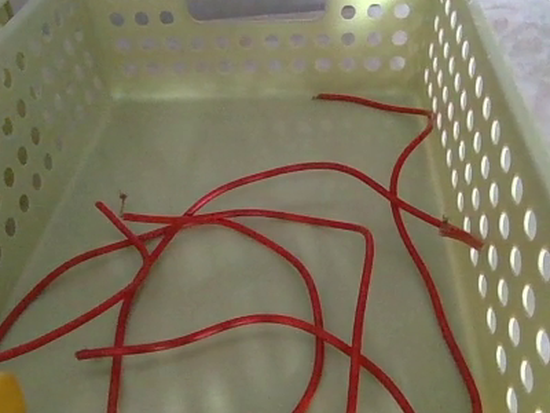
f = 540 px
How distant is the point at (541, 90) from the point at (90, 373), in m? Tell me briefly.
Around 0.294 m.
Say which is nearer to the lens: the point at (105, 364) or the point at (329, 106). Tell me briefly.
The point at (105, 364) is closest.
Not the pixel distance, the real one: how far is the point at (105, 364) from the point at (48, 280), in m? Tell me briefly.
About 0.052 m.
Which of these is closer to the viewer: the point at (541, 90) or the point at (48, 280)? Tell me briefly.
It looks like the point at (48, 280) is nearer.
